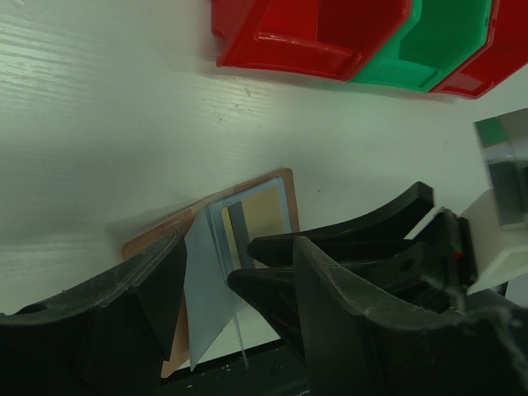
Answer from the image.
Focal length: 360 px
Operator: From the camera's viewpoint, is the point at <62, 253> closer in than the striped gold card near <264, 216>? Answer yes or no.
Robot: yes
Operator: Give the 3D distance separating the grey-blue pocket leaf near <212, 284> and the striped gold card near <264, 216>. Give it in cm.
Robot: about 6.7 cm
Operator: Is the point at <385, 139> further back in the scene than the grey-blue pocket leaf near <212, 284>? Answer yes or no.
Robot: yes
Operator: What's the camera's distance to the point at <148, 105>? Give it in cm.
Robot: about 22.3 cm
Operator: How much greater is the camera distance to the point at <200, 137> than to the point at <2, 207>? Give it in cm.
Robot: about 6.8 cm
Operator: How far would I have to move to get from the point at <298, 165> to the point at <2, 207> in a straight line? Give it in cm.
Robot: about 21.7 cm
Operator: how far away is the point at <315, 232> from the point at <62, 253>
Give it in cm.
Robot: about 15.7 cm
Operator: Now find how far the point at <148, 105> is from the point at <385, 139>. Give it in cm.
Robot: about 26.3 cm
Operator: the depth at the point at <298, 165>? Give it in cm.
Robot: about 31.5 cm
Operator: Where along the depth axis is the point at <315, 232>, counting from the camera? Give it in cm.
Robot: about 23.8 cm
